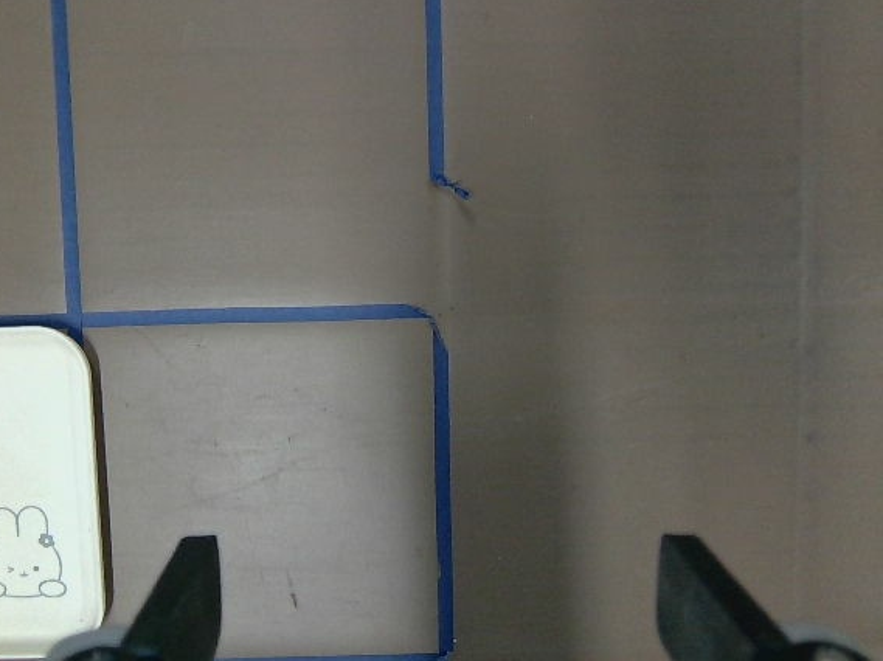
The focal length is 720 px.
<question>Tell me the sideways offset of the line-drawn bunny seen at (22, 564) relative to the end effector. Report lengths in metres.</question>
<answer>0.262 metres left</answer>
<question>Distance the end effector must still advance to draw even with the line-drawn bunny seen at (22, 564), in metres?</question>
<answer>0.303 metres</answer>
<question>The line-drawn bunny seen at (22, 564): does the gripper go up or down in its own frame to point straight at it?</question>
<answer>down</answer>
